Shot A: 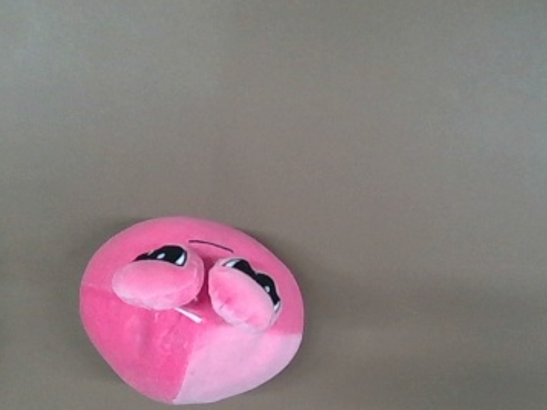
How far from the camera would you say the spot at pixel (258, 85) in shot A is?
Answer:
0.542 m
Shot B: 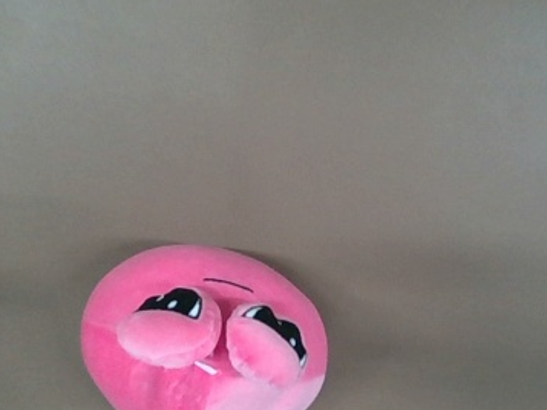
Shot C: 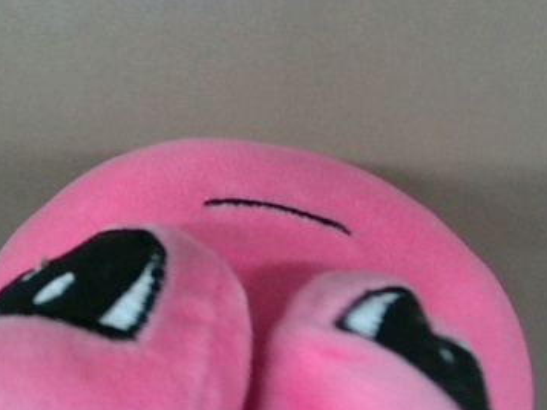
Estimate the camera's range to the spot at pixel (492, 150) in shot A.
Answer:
0.556 m
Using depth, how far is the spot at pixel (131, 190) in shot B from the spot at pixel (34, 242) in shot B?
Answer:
0.095 m
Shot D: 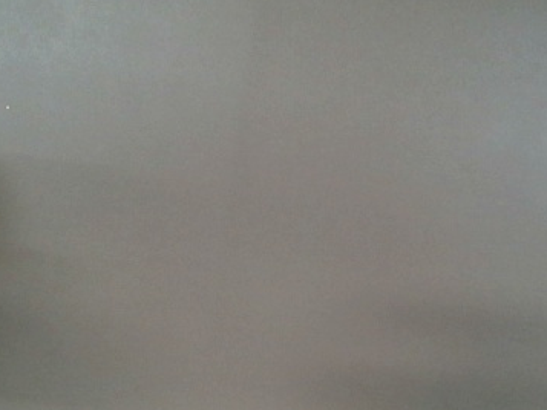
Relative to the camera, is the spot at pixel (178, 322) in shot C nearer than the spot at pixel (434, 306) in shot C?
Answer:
yes
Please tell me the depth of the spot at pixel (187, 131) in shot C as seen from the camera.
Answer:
0.235 m
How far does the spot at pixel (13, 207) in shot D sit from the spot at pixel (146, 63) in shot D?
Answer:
0.195 m
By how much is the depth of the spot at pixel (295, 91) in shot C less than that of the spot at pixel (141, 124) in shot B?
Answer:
0.254 m
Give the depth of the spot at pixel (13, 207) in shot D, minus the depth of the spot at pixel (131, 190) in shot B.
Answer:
0.097 m
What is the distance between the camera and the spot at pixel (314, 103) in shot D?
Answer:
0.578 m
